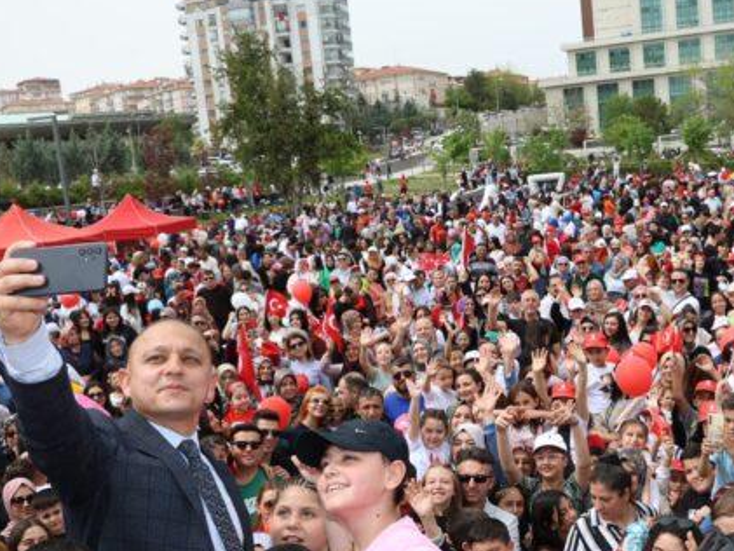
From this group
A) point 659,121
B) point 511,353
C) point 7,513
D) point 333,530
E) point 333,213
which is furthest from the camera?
point 659,121

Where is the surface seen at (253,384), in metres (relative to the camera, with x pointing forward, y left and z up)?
(9.35, 1.06, -1.04)

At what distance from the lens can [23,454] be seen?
7.30 metres

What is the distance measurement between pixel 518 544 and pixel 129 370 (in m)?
3.25

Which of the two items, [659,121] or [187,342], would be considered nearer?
[187,342]

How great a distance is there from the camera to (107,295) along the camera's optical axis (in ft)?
47.2

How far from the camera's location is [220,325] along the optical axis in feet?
43.9

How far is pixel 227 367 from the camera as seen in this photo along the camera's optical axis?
9231mm

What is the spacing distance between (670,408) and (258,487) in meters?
3.08

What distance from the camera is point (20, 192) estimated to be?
3869cm

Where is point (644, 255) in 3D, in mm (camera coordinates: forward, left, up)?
(13893, -4045, 300)

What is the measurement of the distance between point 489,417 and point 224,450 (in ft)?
5.99

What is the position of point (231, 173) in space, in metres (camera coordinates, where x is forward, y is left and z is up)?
(45.59, 6.11, 4.60)

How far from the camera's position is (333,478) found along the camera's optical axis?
2558mm

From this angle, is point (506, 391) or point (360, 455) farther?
point (506, 391)

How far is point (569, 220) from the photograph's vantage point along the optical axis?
2065 cm

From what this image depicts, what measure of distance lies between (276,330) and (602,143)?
177 feet

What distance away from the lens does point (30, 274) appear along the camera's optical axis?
7.25ft

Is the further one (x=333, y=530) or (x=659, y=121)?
(x=659, y=121)

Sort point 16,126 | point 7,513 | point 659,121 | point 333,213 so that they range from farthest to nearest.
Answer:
point 16,126, point 659,121, point 333,213, point 7,513

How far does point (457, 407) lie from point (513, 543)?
2.14 m

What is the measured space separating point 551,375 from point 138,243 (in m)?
17.7

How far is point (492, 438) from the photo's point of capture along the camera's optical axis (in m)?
6.56
